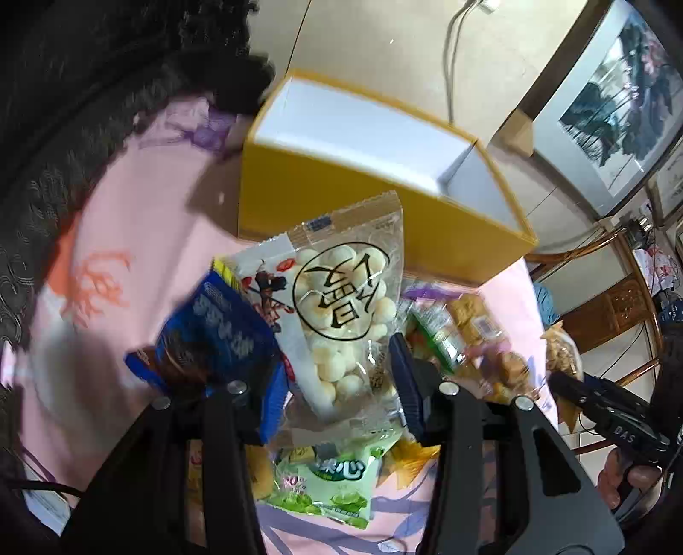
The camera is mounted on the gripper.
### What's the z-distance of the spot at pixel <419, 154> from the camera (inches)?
15.9 in

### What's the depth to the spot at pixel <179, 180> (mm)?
270 mm

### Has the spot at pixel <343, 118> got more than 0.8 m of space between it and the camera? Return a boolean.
false

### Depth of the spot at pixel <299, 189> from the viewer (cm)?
20.1 cm

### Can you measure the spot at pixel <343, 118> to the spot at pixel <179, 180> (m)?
0.252 m

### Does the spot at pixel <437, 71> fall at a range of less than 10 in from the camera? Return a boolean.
false

